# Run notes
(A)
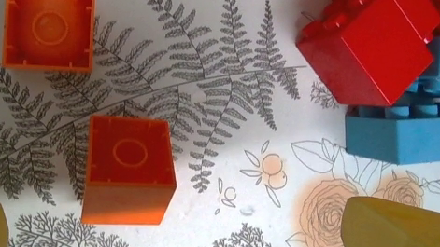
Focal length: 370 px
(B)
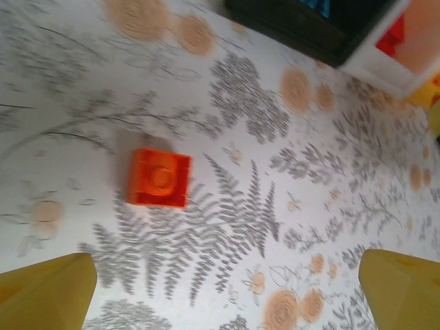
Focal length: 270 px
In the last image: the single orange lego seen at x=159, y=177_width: 3.6 centimeters.
